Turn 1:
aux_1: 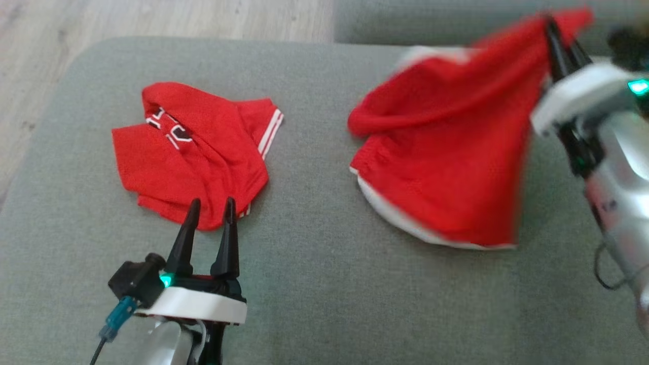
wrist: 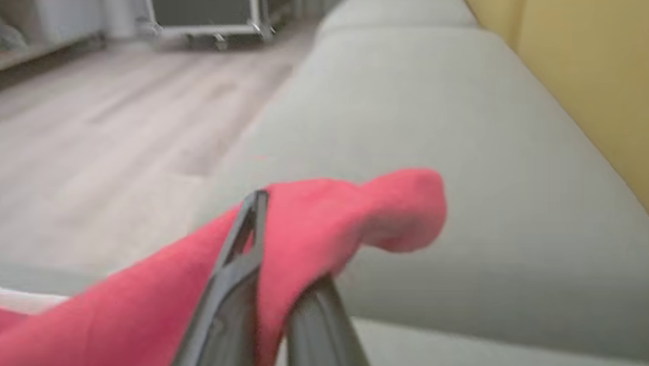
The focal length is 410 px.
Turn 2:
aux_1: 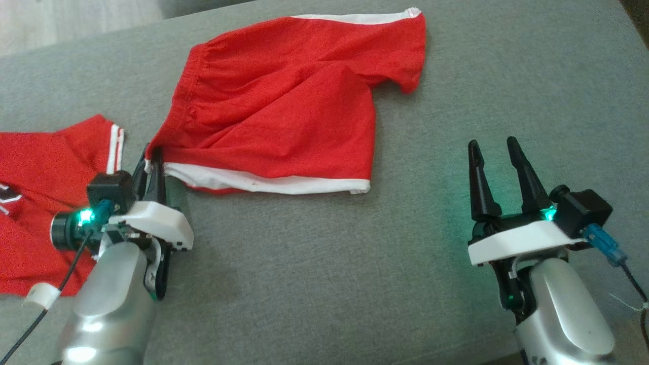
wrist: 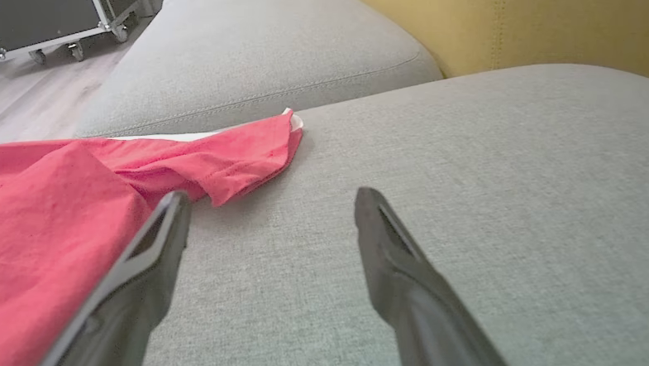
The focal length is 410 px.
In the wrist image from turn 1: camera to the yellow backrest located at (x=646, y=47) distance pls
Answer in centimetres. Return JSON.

{"result_cm": 61.2}

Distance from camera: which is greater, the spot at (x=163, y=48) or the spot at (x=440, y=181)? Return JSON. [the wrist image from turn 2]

{"result": "spot at (x=163, y=48)"}

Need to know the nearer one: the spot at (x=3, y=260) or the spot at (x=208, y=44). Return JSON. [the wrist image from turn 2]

{"result": "spot at (x=3, y=260)"}

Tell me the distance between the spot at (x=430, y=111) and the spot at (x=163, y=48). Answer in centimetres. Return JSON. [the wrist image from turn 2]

{"result_cm": 55.3}

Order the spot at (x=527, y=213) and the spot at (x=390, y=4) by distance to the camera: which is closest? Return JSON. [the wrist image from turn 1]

{"result": "spot at (x=527, y=213)"}

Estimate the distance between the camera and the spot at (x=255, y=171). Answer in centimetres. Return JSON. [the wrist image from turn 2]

{"result_cm": 26.8}

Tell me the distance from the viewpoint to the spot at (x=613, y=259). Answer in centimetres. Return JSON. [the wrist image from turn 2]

{"result_cm": 20.1}

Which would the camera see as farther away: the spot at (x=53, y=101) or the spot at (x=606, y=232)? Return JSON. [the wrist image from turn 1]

{"result": "spot at (x=53, y=101)"}

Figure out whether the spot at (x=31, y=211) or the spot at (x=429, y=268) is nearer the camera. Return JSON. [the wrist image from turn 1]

{"result": "spot at (x=429, y=268)"}

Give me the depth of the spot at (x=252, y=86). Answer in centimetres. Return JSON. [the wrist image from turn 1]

{"result_cm": 192.5}

